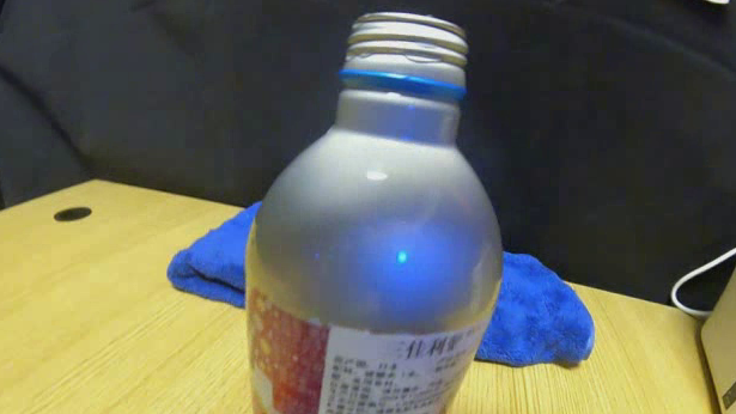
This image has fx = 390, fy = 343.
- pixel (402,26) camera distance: 0.08 m.
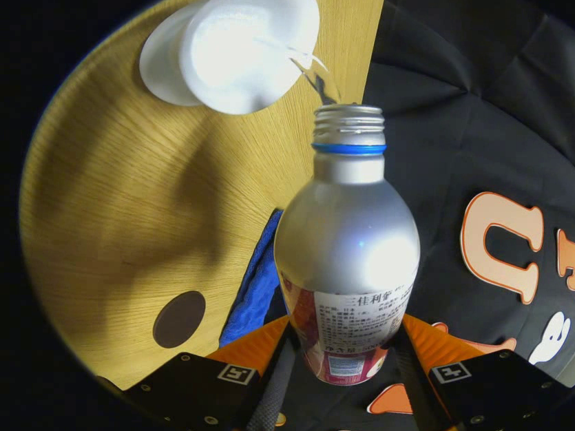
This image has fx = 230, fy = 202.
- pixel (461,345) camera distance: 0.07 m.
